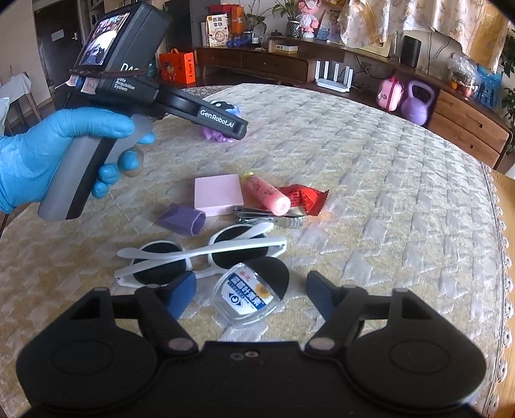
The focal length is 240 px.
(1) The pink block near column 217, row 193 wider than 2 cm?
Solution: yes
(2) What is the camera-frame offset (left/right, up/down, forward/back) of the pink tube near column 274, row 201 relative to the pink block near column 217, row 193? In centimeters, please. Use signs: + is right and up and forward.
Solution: [+4.8, -0.9, -2.5]
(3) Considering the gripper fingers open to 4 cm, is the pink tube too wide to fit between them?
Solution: no
